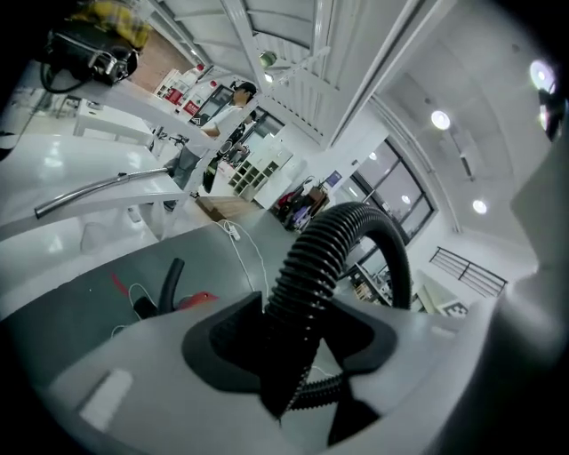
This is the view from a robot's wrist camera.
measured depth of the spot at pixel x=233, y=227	1.48m.
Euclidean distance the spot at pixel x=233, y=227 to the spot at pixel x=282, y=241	1.18m.
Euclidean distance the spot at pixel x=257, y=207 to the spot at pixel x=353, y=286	3.84m.
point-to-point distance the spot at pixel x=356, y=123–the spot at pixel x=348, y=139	0.68m.
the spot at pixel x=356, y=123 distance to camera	3.25m.
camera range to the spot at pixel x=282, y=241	2.49m.
